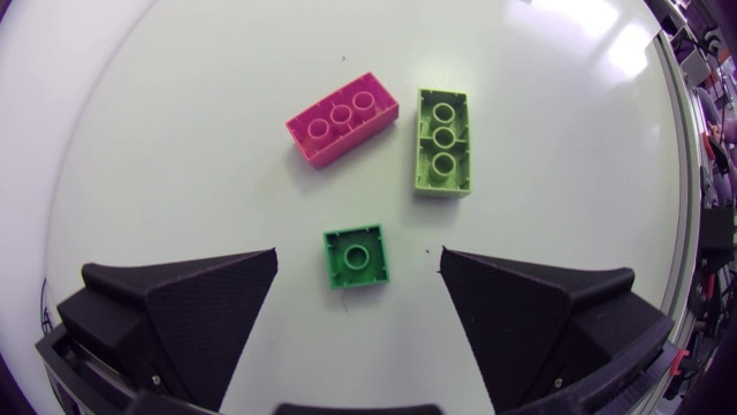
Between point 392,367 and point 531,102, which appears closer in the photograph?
point 392,367

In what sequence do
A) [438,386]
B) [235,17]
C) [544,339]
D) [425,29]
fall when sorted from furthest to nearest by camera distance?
[235,17], [425,29], [438,386], [544,339]

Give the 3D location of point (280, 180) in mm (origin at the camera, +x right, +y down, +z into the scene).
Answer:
(-51, -5, 171)

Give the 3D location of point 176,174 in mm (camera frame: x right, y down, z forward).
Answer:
(-153, -11, 186)

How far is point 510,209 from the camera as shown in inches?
5.79

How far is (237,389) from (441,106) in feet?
0.81

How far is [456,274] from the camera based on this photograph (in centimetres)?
9.5

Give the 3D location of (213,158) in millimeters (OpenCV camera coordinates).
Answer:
(-112, -23, 183)

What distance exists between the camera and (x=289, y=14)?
0.21m

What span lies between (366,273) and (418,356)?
6.6cm

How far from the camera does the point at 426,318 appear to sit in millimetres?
140

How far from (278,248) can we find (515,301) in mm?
140

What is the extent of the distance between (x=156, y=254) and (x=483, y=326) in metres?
0.24

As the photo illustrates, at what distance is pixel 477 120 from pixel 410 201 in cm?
7.4

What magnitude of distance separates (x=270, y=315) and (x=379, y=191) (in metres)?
0.11

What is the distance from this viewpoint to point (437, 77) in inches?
6.82

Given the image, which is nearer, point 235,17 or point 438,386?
point 438,386

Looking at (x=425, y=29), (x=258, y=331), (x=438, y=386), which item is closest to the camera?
(x=438, y=386)

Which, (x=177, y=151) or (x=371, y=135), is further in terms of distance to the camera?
(x=177, y=151)

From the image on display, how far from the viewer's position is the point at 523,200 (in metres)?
0.15

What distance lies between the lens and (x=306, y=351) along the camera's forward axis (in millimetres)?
144

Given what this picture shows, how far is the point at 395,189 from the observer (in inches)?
6.29

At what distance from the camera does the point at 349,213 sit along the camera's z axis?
16.0 cm
